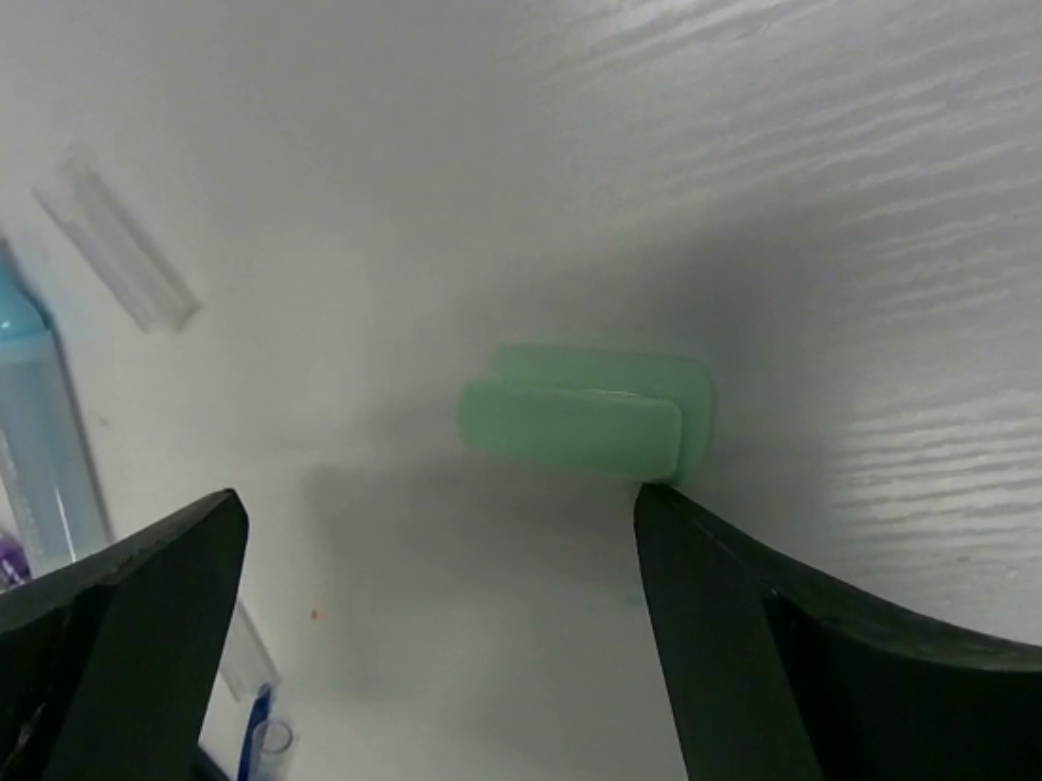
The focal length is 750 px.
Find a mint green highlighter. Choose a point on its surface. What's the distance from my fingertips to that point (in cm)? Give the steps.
Where the fingertips would meet: pixel (438, 505), depth ~ 14.9 cm
Mint green highlighter: pixel (615, 413), depth ~ 15.1 cm
Forward = object depth - fingertip depth = 15.1 - 14.9 = 0.2 cm
Right of the fingertips ~ 3.6 cm
Down from the fingertips ~ -1.8 cm
Total distance = sqrt(forward**2 + right**2 + down**2) = sqrt(0.2**2 + 3.6**2 + (-1.8)**2) = 4.0 cm
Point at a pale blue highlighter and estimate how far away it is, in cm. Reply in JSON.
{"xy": [10, 347], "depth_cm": 18.4}
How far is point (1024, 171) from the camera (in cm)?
11.7
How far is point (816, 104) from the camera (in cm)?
12.3
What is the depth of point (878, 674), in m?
0.063
